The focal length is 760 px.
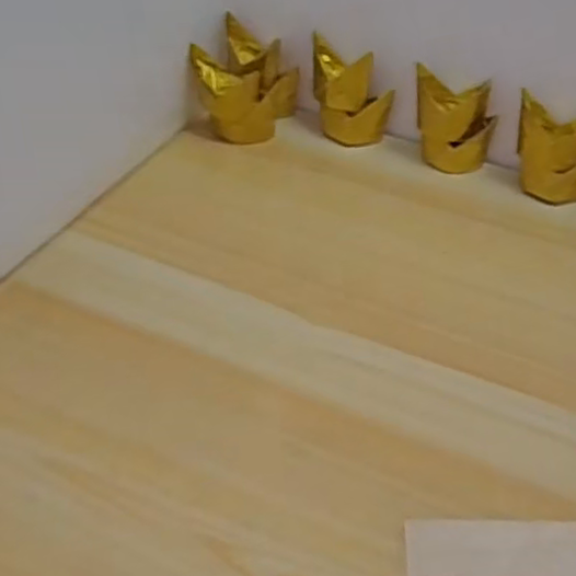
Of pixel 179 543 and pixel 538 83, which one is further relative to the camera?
pixel 538 83

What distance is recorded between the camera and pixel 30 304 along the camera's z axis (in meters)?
0.45

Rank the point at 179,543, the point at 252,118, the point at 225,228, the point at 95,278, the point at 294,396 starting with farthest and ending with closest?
the point at 252,118, the point at 225,228, the point at 95,278, the point at 294,396, the point at 179,543

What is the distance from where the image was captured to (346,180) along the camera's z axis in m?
0.55

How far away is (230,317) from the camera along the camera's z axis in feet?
1.44

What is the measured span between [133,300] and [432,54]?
0.47m

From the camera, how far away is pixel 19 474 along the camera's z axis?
0.37m

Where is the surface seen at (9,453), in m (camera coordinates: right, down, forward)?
(-0.131, 0.079, 0.380)

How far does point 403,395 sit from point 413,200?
0.18 meters

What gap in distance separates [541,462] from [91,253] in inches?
11.53

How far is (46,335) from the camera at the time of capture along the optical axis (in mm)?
432

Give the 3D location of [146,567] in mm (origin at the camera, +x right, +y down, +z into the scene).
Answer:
(-59, 119, 335)

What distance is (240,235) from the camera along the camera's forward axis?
50.7cm

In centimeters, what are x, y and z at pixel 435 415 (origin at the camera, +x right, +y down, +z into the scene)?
(7.6, 6.5, 38.8)

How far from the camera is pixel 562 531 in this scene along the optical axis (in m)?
0.33

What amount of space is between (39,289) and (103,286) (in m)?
0.04

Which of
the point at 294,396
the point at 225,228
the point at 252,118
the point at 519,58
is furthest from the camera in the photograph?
the point at 519,58

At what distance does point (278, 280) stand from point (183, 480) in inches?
5.81

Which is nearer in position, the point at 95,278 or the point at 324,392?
the point at 324,392

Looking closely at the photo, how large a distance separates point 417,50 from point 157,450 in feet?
1.82

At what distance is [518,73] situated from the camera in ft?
2.51

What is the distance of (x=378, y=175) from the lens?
0.55 metres

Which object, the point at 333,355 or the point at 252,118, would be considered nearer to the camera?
the point at 333,355
